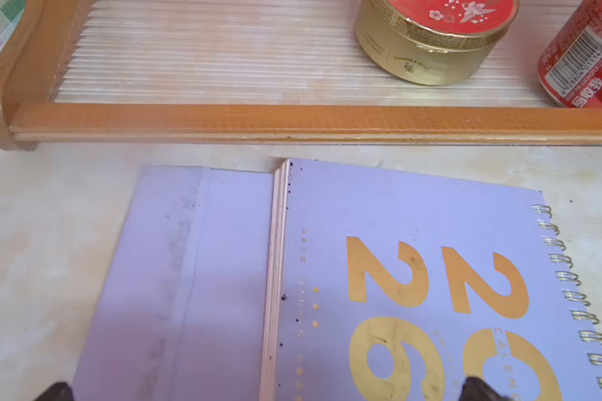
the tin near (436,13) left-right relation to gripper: Right
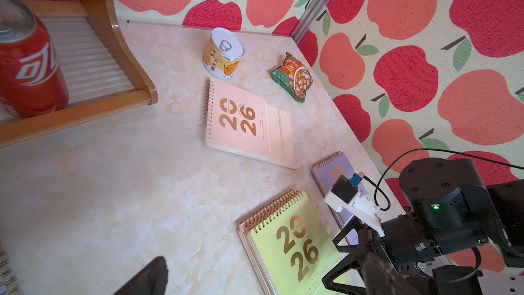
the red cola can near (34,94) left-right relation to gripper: Left
